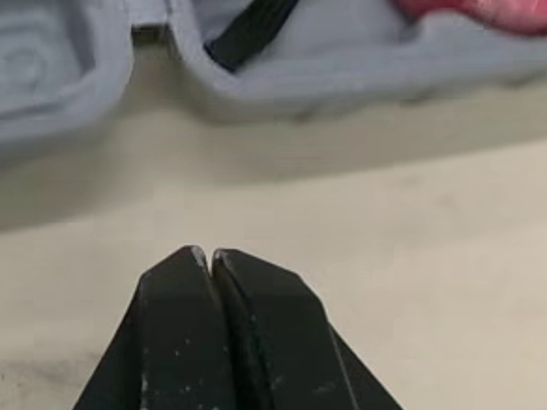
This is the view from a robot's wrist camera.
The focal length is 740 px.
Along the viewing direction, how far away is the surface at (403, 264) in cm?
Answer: 16.1 cm.
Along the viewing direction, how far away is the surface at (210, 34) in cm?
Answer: 15.3 cm.
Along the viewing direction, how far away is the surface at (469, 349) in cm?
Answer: 15.9 cm.
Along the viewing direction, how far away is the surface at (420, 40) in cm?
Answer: 15.4 cm.
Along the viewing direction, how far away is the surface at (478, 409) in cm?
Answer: 15.6 cm.
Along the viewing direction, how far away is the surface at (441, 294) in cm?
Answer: 16.1 cm.
